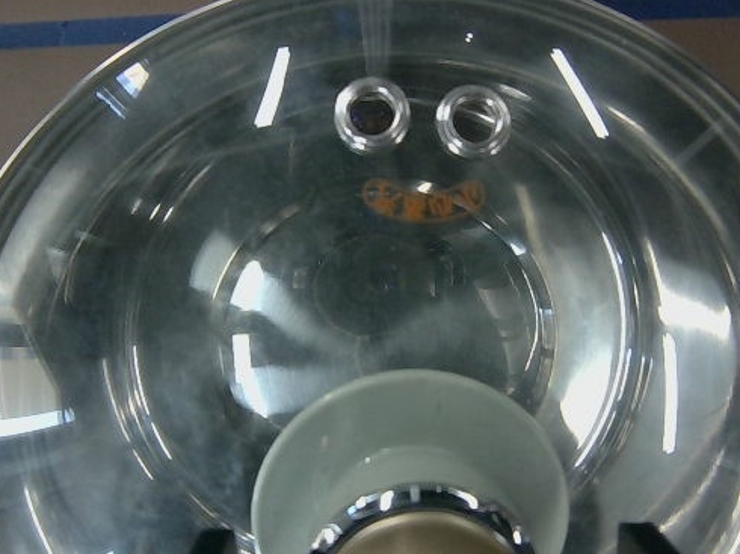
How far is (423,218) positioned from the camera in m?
0.262

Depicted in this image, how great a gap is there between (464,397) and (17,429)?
0.129 metres

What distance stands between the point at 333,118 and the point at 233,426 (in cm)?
13.4

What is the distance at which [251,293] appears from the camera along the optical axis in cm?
26.5

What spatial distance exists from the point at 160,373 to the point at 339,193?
0.092 m

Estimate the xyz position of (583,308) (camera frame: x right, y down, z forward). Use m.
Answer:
(0.080, 0.012, 0.261)

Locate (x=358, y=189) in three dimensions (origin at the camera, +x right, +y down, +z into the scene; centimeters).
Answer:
(-0.4, -3.1, 25.0)

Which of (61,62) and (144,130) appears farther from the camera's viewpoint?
(61,62)

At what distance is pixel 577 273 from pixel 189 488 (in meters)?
0.166

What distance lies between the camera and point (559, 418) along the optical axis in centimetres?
27.5

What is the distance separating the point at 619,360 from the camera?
257 mm

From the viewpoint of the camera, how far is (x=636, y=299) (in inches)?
9.53

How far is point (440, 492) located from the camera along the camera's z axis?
0.127 meters

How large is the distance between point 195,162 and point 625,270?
0.147 metres

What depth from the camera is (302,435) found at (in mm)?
147

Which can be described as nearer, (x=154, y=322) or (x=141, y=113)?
(x=141, y=113)

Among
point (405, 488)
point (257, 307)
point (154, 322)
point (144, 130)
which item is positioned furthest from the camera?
point (257, 307)

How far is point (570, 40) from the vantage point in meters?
0.167

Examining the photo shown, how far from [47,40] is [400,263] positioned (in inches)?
6.64

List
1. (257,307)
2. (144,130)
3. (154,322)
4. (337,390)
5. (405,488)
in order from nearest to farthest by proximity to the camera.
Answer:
1. (405,488)
2. (337,390)
3. (144,130)
4. (154,322)
5. (257,307)

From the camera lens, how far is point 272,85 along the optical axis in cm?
17.9

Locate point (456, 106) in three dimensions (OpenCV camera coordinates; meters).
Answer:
(0.024, -0.047, 0.194)

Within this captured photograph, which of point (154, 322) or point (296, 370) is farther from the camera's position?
point (296, 370)
